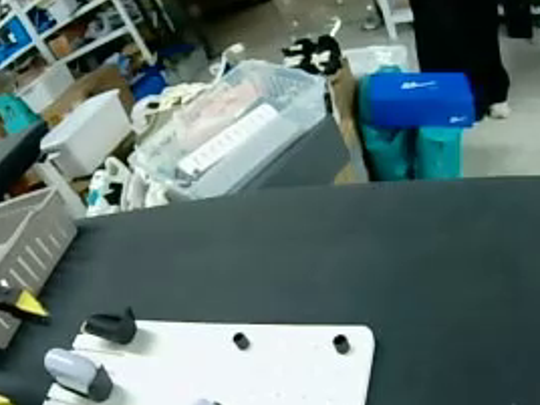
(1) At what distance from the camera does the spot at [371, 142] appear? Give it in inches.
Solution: 53.0 inches
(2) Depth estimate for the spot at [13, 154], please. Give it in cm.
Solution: 133.2 centimeters
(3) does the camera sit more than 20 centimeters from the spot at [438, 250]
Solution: yep
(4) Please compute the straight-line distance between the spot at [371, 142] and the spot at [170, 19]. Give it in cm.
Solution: 294.7 centimeters
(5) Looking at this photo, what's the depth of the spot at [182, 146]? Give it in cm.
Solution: 102.4 centimeters
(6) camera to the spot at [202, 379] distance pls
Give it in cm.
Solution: 30.4 centimeters
